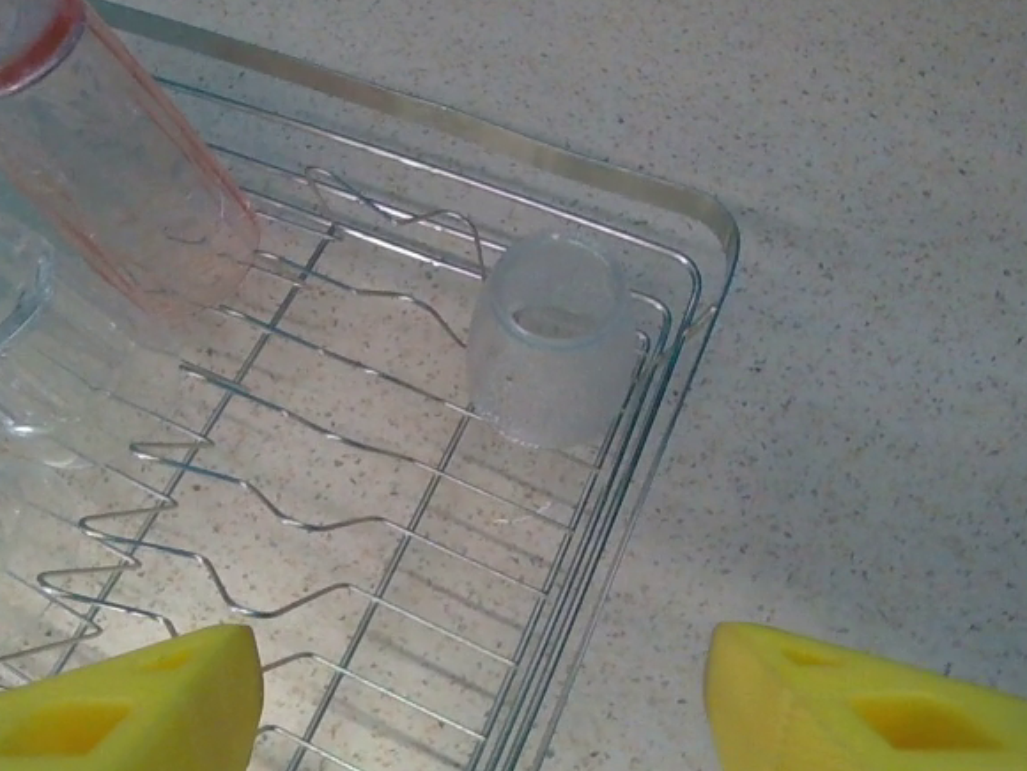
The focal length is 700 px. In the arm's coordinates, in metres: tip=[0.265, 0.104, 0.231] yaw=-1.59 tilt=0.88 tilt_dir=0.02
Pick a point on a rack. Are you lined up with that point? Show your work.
Rack: pixel (314, 491)
Spot straight below the gripper: (505, 697)
Gap right in the image ~ -0.091 m
Gap up in the image ~ 0.092 m
Image right, in the arm's axes = (cos(yaw), sin(yaw)) = (cos(-1.59), sin(-1.59)) = (-0.019, -1.000)
Image up, in the arm's axes = (-sin(yaw), cos(yaw)) = (1.000, -0.019)
Move = gap right * image right + gap up * image up = -0.091 * (-0.019, -1.000) + 0.092 * (1.000, -0.019) = (0.094, 0.089) m
Target = tip + move = (0.265, 0.104) + (0.094, 0.089) = (0.359, 0.193) m
Distance to move = sqrt(0.094**2 + 0.089**2) = 0.129 m
Lined up (within 0.02 m)? 0.129 >= 0.02, so no
